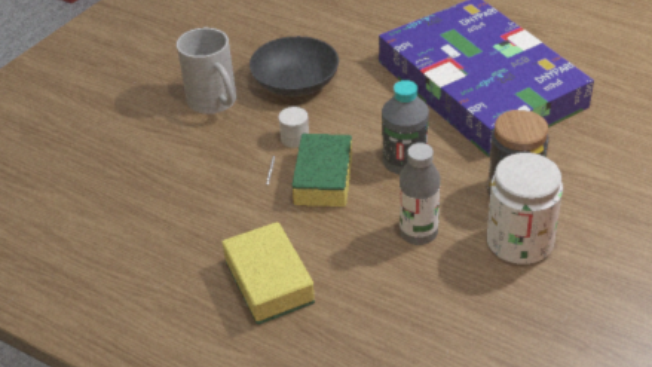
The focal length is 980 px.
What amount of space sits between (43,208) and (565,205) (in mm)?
688

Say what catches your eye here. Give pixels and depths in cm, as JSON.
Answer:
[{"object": "jar", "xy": [525, 208], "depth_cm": 114.4}, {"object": "mug", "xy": [207, 72], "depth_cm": 141.1}, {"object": "sponge", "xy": [268, 272], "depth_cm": 117.7}, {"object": "box", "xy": [483, 70], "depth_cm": 142.3}]

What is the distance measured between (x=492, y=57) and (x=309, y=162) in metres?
0.339

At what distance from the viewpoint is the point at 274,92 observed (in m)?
1.460

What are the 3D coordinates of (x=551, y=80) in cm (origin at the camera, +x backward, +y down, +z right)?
(-139.8, -14.9, 32.8)

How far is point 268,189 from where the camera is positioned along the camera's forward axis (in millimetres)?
1338

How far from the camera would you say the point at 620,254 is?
121.6cm

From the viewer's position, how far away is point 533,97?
4.501 ft

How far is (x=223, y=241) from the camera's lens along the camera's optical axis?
1.219 meters

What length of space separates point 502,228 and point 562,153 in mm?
236

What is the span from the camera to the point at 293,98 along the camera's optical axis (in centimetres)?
147.9

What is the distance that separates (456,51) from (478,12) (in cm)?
11.3

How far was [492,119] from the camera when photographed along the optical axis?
134.0 centimetres

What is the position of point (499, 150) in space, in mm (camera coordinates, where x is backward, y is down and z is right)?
(-1228, -41, 220)

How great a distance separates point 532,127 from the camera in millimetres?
1224
